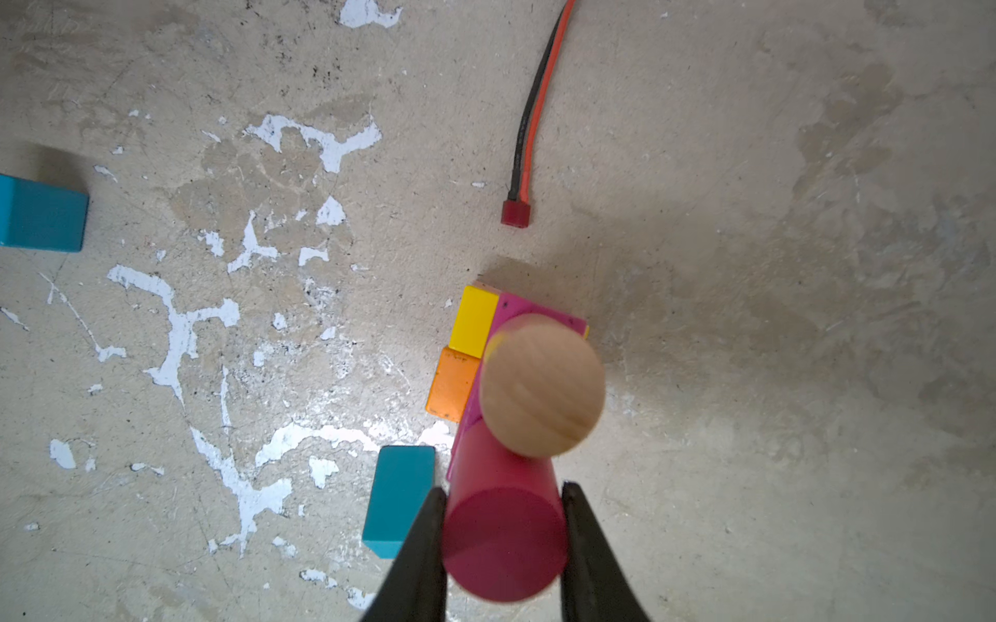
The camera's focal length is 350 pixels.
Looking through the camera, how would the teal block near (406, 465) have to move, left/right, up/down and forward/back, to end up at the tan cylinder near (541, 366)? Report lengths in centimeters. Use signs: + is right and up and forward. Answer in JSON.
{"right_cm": 5.7, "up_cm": 6.4, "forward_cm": -10.2}
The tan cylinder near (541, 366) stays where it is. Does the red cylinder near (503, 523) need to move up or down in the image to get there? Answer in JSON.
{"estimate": "up"}
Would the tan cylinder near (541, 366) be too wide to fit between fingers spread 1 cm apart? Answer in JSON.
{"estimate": true}
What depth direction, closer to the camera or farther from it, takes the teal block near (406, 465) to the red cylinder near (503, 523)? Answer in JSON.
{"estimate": "closer"}
